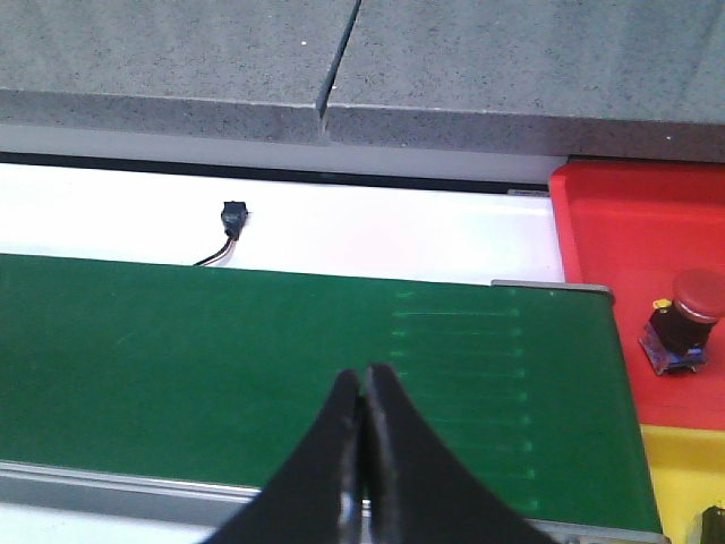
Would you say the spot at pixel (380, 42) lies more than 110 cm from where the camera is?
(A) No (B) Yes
A
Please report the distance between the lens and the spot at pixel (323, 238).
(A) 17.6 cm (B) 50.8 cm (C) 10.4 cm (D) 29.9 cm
B
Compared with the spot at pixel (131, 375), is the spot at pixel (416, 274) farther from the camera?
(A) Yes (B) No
A
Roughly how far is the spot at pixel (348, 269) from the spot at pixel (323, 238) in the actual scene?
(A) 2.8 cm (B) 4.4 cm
B
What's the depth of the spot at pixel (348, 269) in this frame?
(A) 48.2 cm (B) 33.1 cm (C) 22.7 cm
A
